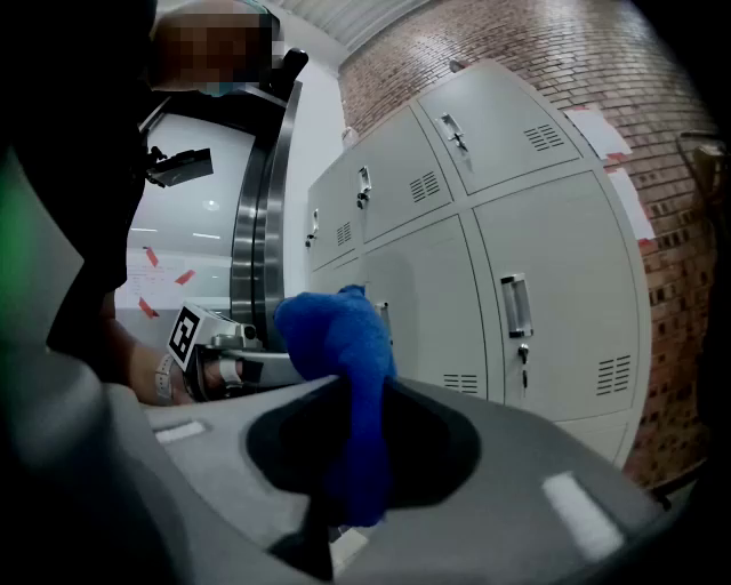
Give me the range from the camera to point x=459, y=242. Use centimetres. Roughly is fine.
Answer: 31
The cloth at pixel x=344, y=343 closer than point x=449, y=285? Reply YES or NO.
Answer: YES
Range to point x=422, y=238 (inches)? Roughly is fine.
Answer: 14
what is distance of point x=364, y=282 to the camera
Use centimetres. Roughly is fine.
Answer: 47
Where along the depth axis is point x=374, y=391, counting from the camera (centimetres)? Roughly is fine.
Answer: 10
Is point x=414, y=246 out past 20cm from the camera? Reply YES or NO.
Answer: YES
